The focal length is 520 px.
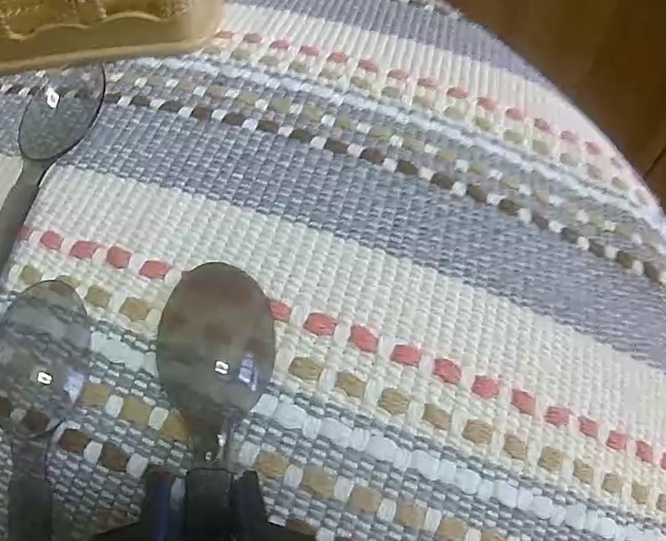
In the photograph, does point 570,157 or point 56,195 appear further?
point 570,157

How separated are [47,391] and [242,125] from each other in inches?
4.58

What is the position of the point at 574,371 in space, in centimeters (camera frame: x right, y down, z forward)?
(7.9, 2.8, 15.3)

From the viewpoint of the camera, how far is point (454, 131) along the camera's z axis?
0.20 m

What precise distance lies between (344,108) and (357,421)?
0.396ft

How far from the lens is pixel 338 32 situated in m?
0.23

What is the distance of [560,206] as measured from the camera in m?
0.19

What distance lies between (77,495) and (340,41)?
210mm

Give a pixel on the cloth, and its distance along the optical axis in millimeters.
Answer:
(459,242), 171 millimeters

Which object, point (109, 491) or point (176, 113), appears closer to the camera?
point (109, 491)

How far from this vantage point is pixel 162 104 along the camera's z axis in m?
0.19

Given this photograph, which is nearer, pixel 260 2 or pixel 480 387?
pixel 480 387

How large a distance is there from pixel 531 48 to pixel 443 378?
31.1cm

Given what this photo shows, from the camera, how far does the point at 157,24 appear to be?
0.639ft

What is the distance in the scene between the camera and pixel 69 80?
19.4cm

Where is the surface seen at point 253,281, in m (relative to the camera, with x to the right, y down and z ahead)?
(-0.024, 0.003, 0.153)

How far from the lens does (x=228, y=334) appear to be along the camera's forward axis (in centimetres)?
14.3

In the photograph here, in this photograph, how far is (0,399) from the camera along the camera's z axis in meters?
0.12
